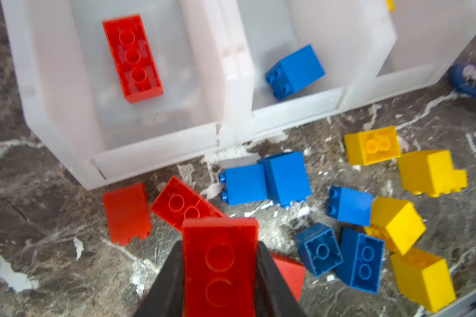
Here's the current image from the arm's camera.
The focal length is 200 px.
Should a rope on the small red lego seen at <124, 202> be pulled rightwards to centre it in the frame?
Yes
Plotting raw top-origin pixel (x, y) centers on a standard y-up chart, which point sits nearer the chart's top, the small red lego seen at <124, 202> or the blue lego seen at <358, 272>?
The blue lego
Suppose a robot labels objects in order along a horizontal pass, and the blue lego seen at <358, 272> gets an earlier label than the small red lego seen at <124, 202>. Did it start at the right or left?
Right
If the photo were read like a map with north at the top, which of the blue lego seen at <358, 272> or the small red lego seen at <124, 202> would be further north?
The small red lego
